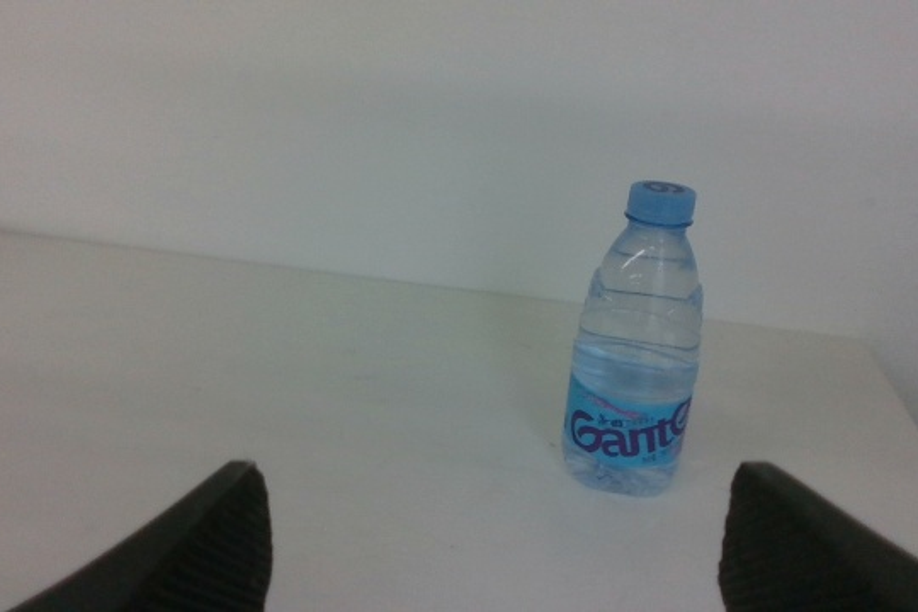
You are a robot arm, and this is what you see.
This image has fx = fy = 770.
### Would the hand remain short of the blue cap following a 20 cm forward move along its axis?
Yes.

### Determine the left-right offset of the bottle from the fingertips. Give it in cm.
right by 7.9

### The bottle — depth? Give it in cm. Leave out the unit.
37.7

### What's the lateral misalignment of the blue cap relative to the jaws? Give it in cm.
right by 8.3

